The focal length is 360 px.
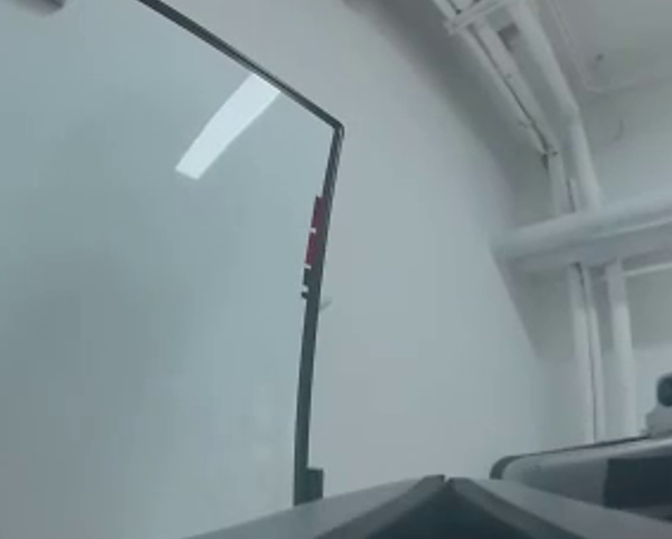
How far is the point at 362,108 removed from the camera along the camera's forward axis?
1.284 m

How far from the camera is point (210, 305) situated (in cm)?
44.6

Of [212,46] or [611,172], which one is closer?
[212,46]

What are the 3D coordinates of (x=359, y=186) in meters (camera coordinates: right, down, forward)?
(0.072, -0.274, 1.185)

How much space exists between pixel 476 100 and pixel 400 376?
179.6 centimetres

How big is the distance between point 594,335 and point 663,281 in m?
0.513

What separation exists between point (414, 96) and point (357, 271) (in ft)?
3.149

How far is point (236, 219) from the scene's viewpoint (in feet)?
1.631

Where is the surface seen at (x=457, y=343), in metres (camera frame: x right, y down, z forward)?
(0.465, 0.290, 1.324)

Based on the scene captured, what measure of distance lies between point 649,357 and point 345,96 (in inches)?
72.13

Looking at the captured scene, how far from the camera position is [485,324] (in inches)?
58.94

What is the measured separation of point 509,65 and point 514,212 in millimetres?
890

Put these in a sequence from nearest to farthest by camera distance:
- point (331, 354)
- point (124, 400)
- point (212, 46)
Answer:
1. point (124, 400)
2. point (212, 46)
3. point (331, 354)

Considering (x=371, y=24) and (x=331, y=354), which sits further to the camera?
(x=371, y=24)

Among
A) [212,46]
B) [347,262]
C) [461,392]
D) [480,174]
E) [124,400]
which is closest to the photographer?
[124,400]

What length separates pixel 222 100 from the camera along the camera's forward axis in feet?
1.710

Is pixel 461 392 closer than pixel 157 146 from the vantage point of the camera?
No

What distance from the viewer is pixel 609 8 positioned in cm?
150.1

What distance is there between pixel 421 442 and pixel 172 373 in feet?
3.055

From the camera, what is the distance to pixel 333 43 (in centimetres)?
125.2

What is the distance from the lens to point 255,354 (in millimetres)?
464

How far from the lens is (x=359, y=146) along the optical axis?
4.039 ft

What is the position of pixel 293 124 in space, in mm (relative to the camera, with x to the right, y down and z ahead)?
(-77, -239, 600)
